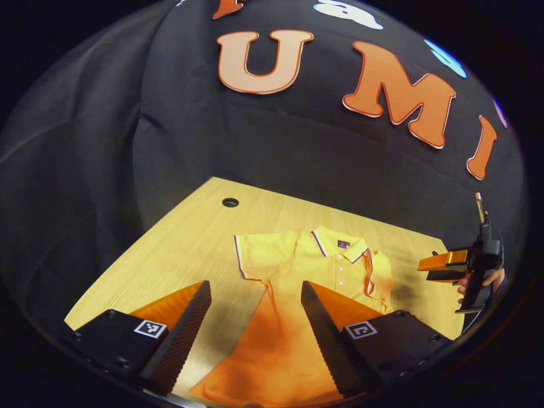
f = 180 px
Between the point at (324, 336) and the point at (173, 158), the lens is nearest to the point at (324, 336).
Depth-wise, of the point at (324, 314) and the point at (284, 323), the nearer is the point at (324, 314).
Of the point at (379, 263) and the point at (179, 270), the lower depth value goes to the point at (179, 270).
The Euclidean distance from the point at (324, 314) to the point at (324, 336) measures 2 centimeters.
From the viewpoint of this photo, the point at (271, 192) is 69 centimeters away.
